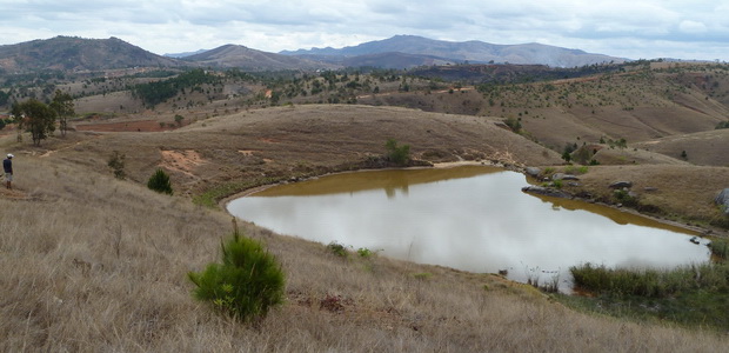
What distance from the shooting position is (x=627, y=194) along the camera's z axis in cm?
2655

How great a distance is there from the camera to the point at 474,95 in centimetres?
7162

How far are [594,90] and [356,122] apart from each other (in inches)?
2206

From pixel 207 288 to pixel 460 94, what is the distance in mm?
71043

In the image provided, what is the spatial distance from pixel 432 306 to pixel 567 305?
712 cm

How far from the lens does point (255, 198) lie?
2767cm

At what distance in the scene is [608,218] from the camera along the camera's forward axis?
24750mm

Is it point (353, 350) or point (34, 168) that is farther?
point (34, 168)

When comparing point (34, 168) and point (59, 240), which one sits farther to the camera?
point (34, 168)

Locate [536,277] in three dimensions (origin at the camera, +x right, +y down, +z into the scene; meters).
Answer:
(5.94, 3.46, 15.65)

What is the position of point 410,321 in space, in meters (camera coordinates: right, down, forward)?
(0.57, 1.79, 5.61)

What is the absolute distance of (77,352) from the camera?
3.06 meters

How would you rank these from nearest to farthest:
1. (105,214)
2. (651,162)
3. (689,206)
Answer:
(105,214) → (689,206) → (651,162)

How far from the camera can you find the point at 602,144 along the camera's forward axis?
163 ft

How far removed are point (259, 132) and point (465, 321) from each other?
34910mm

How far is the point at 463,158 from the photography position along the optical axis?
41031 millimetres

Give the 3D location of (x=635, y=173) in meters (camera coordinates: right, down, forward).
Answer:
(17.17, -0.19, 28.77)

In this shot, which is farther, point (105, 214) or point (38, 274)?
point (105, 214)

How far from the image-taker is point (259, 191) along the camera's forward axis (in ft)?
96.6

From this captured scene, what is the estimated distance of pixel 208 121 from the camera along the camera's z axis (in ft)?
147

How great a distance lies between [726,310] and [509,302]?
8283 millimetres

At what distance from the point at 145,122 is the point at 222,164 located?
2113cm

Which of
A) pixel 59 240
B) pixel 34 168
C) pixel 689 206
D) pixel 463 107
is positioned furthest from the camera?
pixel 463 107
